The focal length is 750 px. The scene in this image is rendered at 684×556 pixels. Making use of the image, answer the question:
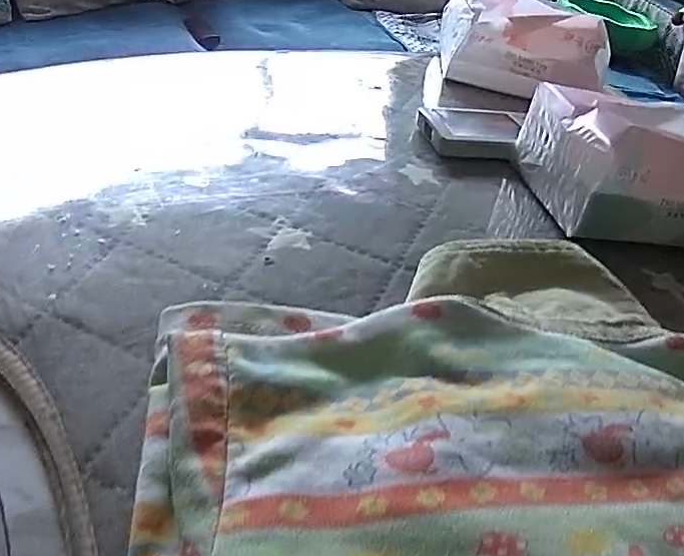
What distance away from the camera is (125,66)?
0.46m

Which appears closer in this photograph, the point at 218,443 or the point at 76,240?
the point at 218,443

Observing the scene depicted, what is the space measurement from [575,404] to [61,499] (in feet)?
0.55

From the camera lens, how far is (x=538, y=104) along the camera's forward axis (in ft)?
1.32

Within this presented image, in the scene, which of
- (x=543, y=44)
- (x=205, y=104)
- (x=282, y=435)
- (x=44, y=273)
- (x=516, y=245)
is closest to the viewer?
(x=282, y=435)

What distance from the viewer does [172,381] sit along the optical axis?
22.5 centimetres

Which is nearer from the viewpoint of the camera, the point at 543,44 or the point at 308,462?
the point at 308,462

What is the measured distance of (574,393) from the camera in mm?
238

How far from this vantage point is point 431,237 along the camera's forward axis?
0.35 metres

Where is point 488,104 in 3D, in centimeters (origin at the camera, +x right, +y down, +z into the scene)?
(9.7, -12.1, 49.7)

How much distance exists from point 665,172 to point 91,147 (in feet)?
0.97

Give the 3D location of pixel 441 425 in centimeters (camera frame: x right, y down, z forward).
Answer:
(2.9, 4.3, 21.5)

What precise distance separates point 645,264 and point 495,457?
206 millimetres

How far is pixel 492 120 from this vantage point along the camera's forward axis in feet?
1.47

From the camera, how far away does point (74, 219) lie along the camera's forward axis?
318mm

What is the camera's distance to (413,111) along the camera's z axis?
467 millimetres

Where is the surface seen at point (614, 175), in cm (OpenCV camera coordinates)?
(13.1, -5.3, 34.5)

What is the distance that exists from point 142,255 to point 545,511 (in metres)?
0.19

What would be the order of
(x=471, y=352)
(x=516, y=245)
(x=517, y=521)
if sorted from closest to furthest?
(x=517, y=521) < (x=471, y=352) < (x=516, y=245)

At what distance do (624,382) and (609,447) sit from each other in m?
0.04

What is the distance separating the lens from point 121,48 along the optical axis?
4.370ft

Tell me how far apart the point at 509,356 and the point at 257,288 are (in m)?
0.10

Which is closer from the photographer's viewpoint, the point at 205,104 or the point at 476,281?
the point at 476,281
